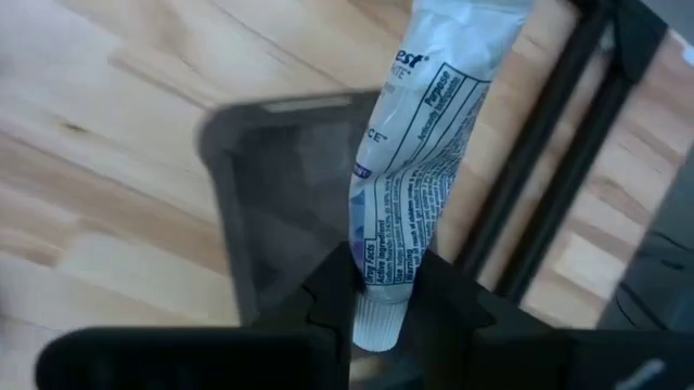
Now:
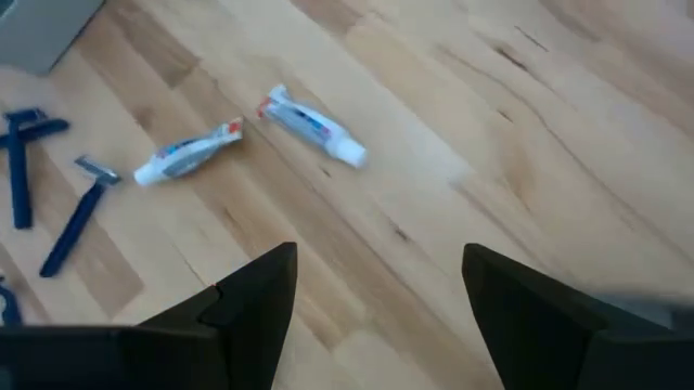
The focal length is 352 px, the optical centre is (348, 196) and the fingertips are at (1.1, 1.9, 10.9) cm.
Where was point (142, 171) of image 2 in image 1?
out of view
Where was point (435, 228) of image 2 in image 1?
[112, 112]
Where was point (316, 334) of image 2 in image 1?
[30, 258]
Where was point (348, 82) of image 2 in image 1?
out of view
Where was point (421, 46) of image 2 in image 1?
out of view
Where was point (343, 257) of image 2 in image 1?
[22, 172]
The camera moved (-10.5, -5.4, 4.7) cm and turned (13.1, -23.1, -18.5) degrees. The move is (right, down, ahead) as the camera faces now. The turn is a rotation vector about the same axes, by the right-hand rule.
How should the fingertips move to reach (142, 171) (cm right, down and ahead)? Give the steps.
Same point in image 1: out of view, so can't triangulate
Depth by eye: about 29.3 cm
Right of the camera: about -17.3 cm
Down from the camera: about -2.1 cm
Offset = (right, down, depth) - fingertips = (-17.3, -2.1, 29.3) - (1.1, 1.9, 10.9) = (-18.4, -4.0, 18.4) cm
Would the fingertips close on that exact spot? no
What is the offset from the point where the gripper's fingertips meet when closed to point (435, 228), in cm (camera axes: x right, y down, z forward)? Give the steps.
Same point in image 1: (112, 112)
Lens distortion: small
Corrected for the turn = (112, 112) rotated by (-13.1, 23.1, 18.5) degrees = (303, 162)
Disparity in x = 303 - 435 = -132 px
Pixels from centre = 303 - 348 = -45 px
Depth = (focal length * move right - pixels from centre * move ahead) / disparity = (352 * (-10.5) - (-45) * 4.7) / (-132) = (-3696 - (-211.5)) / (-132) = -3484.5 / (-132) = 26.4 cm
Right of the camera = (x - centre x) * depth / focal length = (435 - 348) * 26.4 / 352 = 6.5 cm
Down from the camera = (y - centre y) * depth / focal length = (228 - 196) * 26.4 / 352 = 2.4 cm
Offset = (right, down, depth) - fingertips = (6.5, 2.4, 26.4) - (1.1, 1.9, 10.9) = (5.4, 0.5, 15.5) cm
Would the fingertips close on that exact spot? no
